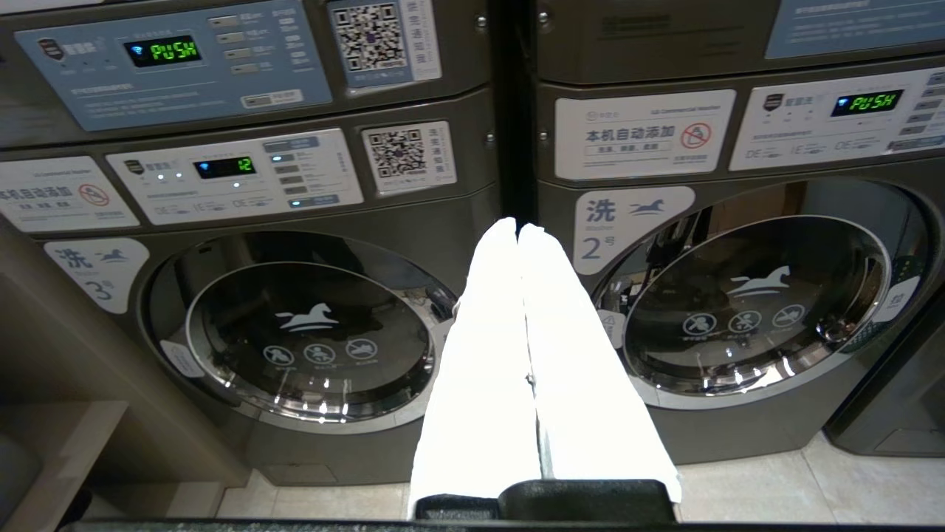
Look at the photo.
Horizontal position check: is the washer right or left of the QR sticker in the image?
Options: left | right
right
Compared with 4 centimeters, is the QR sticker wider?
Options: Yes | No
Yes
